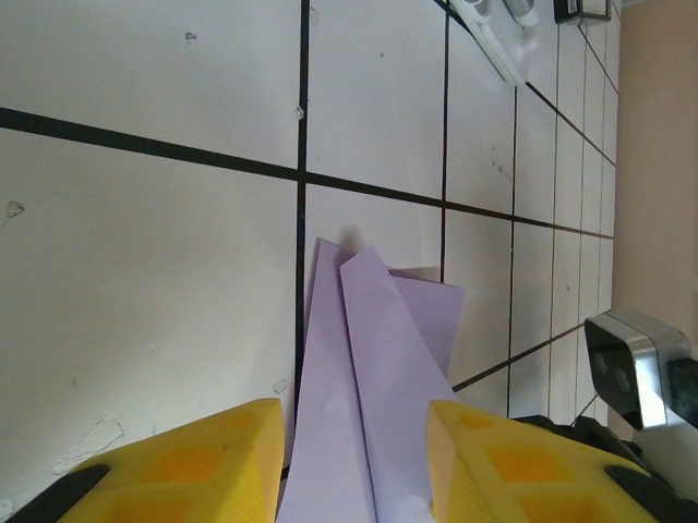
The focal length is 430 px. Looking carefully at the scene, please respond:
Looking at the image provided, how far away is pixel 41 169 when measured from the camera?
90 millimetres

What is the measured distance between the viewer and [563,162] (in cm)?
39.4

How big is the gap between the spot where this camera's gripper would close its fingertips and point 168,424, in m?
0.053

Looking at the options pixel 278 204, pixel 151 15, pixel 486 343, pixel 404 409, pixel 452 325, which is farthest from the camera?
pixel 486 343

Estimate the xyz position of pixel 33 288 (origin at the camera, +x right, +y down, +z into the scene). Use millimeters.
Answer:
(-66, 5, 89)

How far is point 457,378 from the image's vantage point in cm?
24.0

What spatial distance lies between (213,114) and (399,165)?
0.306 ft

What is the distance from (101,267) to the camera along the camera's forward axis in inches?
3.91

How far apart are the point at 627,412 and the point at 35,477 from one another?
0.699 ft

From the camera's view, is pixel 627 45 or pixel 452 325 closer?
pixel 452 325

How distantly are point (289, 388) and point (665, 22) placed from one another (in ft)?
2.525

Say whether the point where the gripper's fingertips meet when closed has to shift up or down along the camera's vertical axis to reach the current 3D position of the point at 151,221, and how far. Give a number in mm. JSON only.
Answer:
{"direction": "up", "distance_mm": 45}

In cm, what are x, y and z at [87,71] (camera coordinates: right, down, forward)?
(-5.8, -4.3, 9.6)

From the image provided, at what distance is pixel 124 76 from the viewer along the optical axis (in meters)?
0.102

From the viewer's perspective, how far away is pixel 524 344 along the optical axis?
1.063 ft

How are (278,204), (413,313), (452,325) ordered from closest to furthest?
(278,204) → (413,313) → (452,325)

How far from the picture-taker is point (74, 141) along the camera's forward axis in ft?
0.310

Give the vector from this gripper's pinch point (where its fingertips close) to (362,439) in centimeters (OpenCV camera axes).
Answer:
(0.5, 3.8, 8.3)

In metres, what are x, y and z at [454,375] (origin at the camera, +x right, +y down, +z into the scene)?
(0.059, 0.061, 0.237)

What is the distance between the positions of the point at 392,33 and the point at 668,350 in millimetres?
172

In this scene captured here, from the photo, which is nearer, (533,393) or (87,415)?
(87,415)

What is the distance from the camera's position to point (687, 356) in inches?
6.68

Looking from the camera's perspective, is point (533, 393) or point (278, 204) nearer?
point (278, 204)

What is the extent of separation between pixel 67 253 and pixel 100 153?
24mm

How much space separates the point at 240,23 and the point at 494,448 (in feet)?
0.421

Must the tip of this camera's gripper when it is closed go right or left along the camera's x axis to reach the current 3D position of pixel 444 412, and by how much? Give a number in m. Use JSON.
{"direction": "right", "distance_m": 0.017}

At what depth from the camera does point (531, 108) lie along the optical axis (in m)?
0.321
